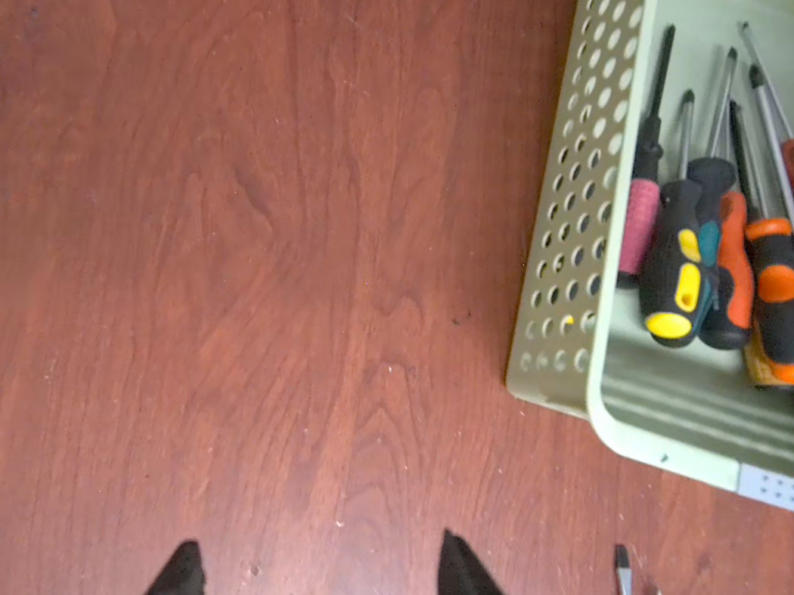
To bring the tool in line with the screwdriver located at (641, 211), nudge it right.
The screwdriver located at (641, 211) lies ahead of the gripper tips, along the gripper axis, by 191 millimeters.
